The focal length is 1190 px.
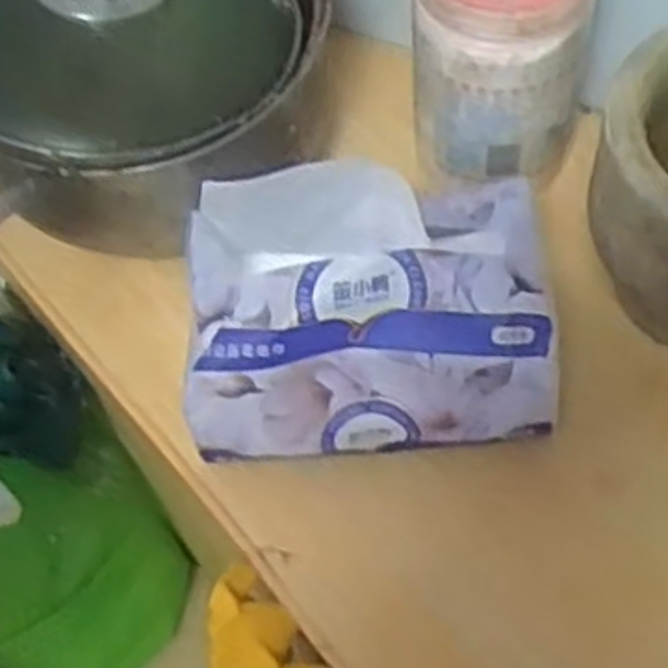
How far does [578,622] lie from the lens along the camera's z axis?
1.466 feet

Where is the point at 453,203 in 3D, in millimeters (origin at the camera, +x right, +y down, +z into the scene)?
(48, -53, 478)

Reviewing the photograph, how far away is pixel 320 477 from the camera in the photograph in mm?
488

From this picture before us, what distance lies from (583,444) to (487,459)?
0.133ft

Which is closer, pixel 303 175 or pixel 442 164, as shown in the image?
pixel 303 175

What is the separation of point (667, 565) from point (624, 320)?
11.3 centimetres

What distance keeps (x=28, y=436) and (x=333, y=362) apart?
0.519m

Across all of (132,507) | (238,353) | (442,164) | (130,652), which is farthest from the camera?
(130,652)

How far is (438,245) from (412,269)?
0.014m

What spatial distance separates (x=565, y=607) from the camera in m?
0.451

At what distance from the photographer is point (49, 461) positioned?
0.956 metres

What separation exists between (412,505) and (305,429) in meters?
0.054

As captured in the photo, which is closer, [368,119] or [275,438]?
[275,438]

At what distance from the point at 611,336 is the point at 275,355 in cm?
15.5

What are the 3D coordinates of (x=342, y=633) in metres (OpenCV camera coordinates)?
(0.003, 0.116, 0.459)

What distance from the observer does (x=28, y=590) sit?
101.4cm

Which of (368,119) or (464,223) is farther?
(368,119)

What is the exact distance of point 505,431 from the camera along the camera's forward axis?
47.4cm

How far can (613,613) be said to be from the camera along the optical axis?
0.448 m

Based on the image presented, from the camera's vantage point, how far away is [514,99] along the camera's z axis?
488 millimetres

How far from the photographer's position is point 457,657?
44.5cm

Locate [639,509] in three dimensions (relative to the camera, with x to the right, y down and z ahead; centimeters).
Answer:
(12.2, 7.0, 47.2)

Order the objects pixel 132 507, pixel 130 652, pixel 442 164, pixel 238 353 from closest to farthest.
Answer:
1. pixel 238 353
2. pixel 442 164
3. pixel 132 507
4. pixel 130 652
